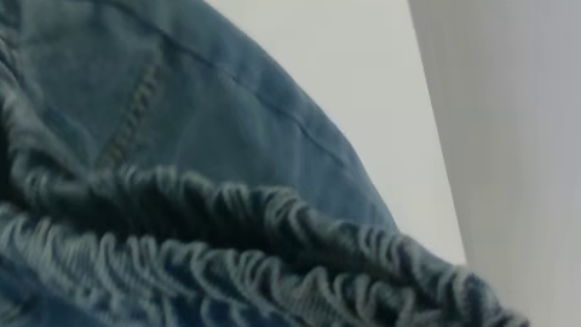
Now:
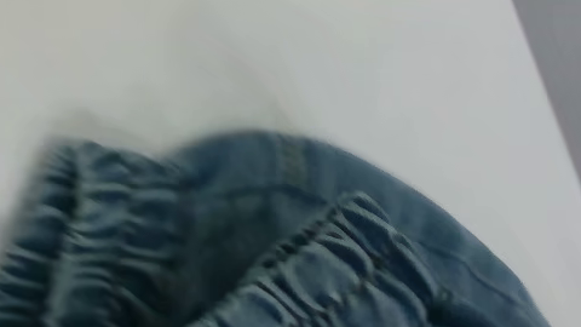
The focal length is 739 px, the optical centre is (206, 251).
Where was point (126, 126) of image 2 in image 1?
out of view
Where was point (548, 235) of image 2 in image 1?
[380, 109]
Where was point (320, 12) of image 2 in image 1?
out of view
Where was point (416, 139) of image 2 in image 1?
out of view
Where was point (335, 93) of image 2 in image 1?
out of view
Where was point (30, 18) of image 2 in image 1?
out of view
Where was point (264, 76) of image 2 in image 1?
out of view
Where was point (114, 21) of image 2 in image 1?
out of view
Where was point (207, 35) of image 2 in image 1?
out of view
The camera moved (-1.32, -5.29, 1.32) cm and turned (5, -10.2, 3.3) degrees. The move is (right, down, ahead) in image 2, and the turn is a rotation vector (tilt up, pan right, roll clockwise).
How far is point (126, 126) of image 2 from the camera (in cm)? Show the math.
Same point in image 1: out of view, so can't triangulate
Estimated depth ≈ 25.6 cm
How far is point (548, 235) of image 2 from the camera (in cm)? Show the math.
Same point in image 1: (380, 109)
Lens distortion: small
Corrected for the turn = (380, 109) rotated by (-5, 10.2, -3.3) degrees = (516, 155)
Shift in y = 155 - 235 = -80 px
Pixels from centre = 155 - 251 = -96 px
Depth = (focal length * move down - pixels from centre * move ahead) / shift = (739 * (-5.29) - (-96) * 1.32) / (-80) = (-3909.31 - (-126.72)) / (-80) = -3782.59 / (-80) = 47.3 cm
